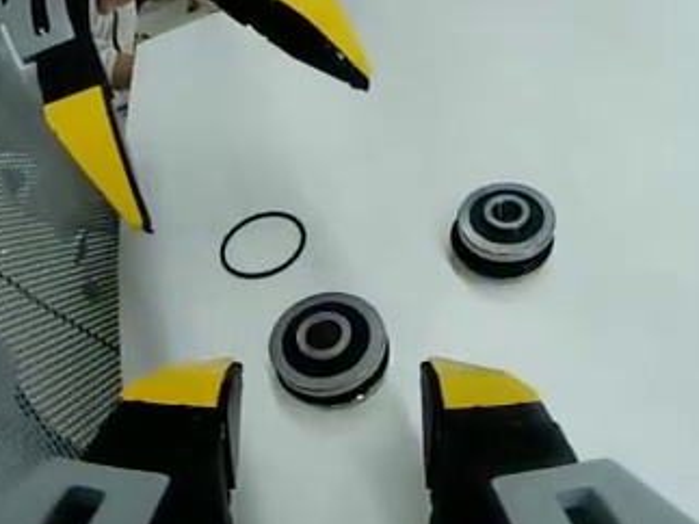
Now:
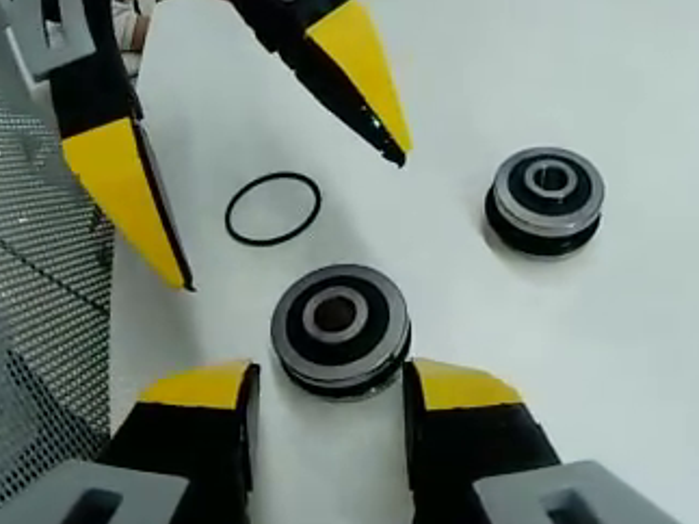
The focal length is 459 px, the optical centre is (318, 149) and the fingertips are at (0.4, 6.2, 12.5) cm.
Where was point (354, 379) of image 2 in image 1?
[342, 388]
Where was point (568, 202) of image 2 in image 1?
[523, 231]
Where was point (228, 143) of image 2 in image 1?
[216, 181]
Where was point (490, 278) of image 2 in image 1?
[455, 298]
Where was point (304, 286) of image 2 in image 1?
[296, 312]
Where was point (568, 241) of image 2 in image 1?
[525, 264]
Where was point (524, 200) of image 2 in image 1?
[484, 231]
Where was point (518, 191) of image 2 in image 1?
[478, 224]
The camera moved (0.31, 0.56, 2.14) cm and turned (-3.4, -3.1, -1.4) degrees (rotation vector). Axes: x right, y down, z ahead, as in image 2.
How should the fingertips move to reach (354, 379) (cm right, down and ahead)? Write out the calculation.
In image 1: (342, 388)
Lens distortion: too large to triangulate
Depth by eye ≈ 11.3 cm
Right of the camera ≈ 1.0 cm
Down from the camera ≈ 6.2 cm
Offset = (right, down, depth) - fingertips = (1.0, 6.2, 11.3) - (0.4, 6.2, 12.5) = (0.6, 0.0, -1.2) cm
Between the fingers? yes
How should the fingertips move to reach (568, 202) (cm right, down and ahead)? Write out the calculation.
In image 1: (523, 231)
Lens distortion: too large to triangulate
Depth by eye ≈ 13.7 cm
Right of the camera ≈ 8.3 cm
Down from the camera ≈ 1.8 cm
Offset = (right, down, depth) - fingertips = (8.3, 1.8, 13.7) - (0.4, 6.2, 12.5) = (7.9, -4.4, 1.2) cm
Between the fingers? no
